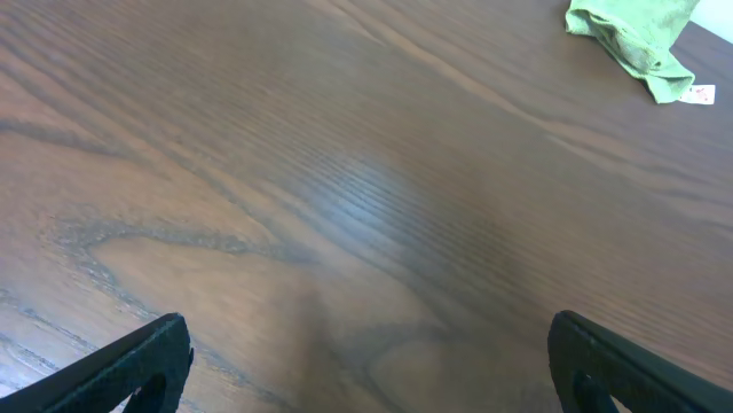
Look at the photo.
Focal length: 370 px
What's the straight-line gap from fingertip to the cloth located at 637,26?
41.4 cm from the fingertips.
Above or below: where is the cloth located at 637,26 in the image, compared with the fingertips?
The cloth located at 637,26 appears above the fingertips in the image.
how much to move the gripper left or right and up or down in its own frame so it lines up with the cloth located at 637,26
You'd move 25.6 cm to the right and 8.0 cm up.
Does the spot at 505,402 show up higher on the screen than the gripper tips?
No.
